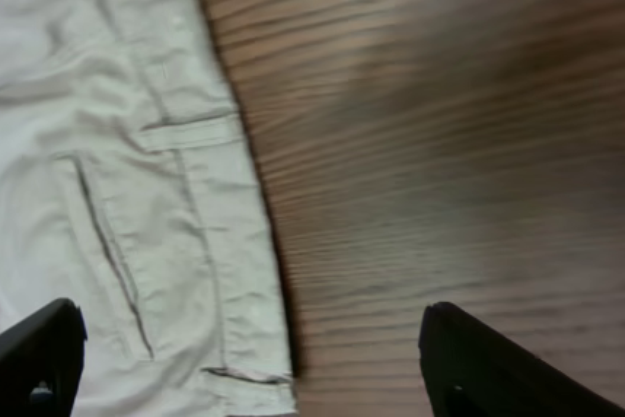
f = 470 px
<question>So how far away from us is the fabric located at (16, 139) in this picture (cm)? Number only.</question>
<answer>28.8</answer>
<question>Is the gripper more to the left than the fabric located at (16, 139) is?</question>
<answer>No.</answer>
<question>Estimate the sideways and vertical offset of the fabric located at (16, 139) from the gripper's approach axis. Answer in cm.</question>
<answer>left 14.5, then down 4.1</answer>
